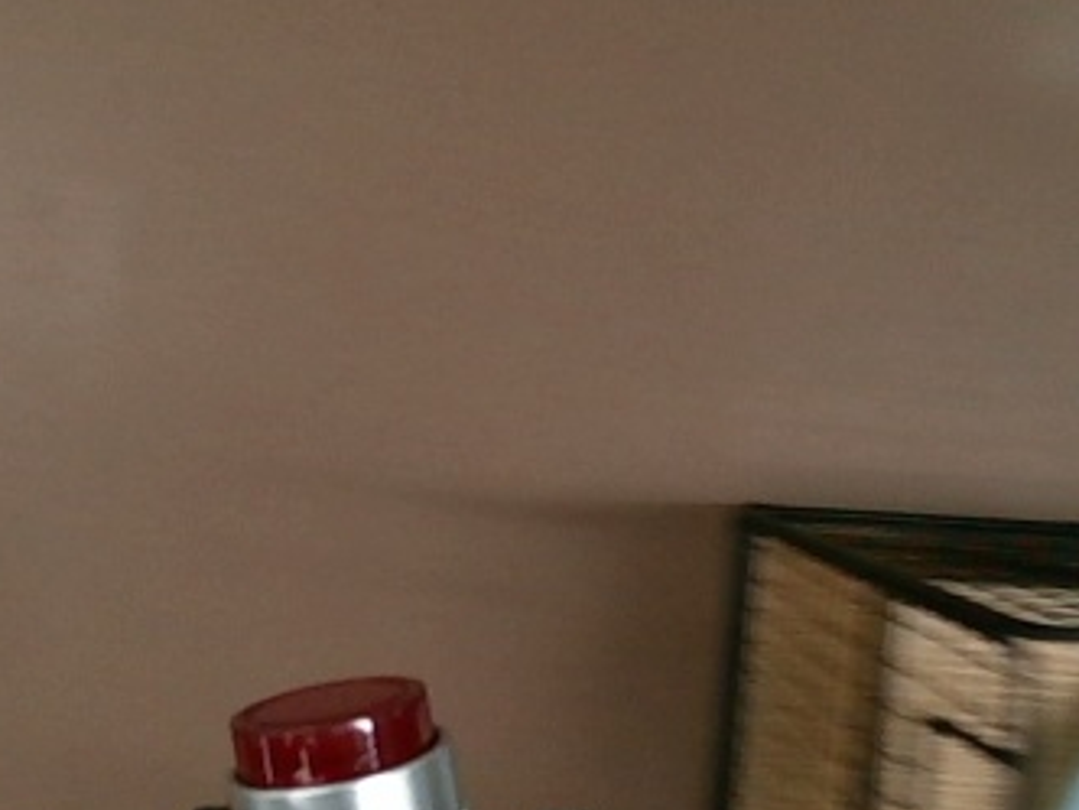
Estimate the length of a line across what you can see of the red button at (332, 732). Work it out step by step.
True size ≈ 2.3 cm
Edges: (234, 749), (429, 717)
Size in the image = √((429 − 234)² + (749 − 717)²) = 198 px
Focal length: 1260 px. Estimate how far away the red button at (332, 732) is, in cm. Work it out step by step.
Depth = focal length × true size ÷ size in the image = 1260 × 2.3 ÷ 198 = 14.6 cm
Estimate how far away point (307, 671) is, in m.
0.535
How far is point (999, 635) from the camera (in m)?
0.353
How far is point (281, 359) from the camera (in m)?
0.525
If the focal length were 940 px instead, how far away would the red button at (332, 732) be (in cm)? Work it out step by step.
Depth = focal length × true size ÷ size in the image = 940 × 2.3 ÷ 198 = 10.9 cm
